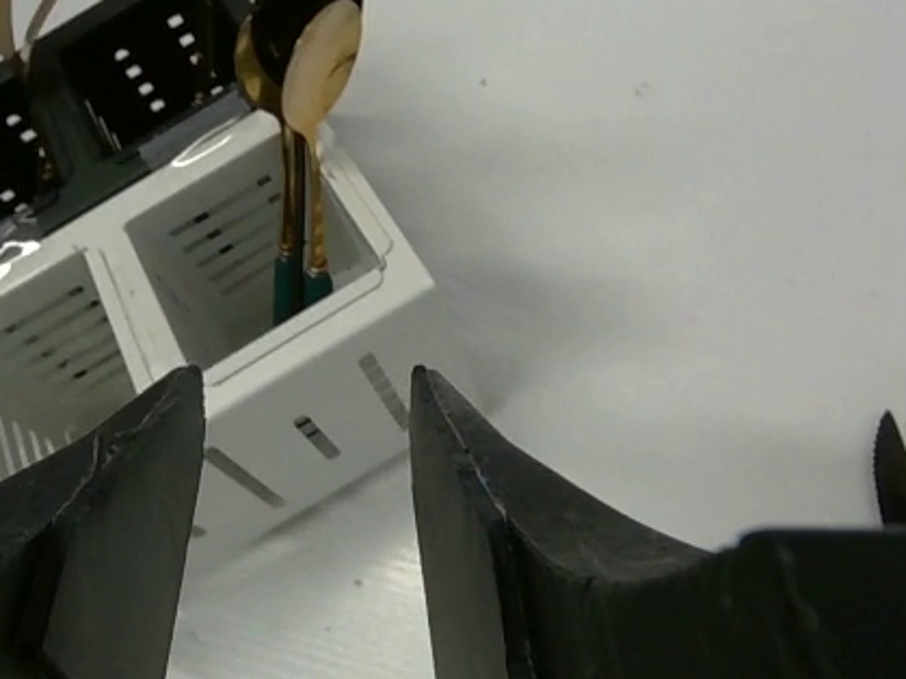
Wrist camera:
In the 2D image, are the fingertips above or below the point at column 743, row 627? Above.
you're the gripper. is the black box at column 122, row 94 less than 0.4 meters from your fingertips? Yes.
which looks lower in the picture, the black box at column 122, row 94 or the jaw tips The jaw tips.
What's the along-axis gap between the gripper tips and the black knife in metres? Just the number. 0.069
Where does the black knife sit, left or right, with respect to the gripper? right
